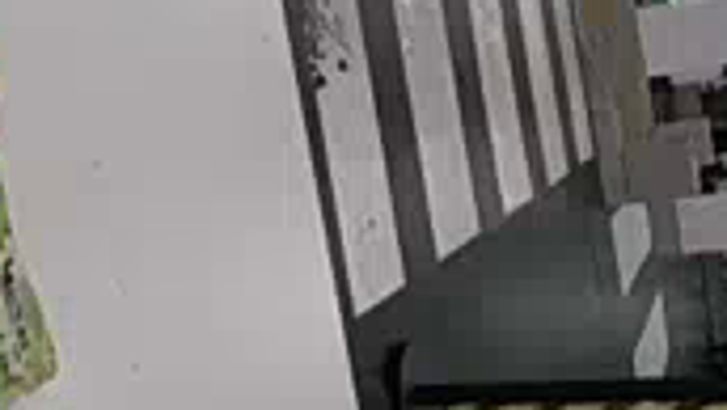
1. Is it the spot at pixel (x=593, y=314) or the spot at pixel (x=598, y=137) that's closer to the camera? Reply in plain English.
Looks like the spot at pixel (x=593, y=314).
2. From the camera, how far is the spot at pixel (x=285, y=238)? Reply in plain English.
It's roughly 0.53 metres from the lens.
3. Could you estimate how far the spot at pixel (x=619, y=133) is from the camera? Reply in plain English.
Its depth is about 6.64 metres.
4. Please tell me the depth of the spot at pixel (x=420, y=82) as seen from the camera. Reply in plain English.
I'd estimate 3.26 metres.
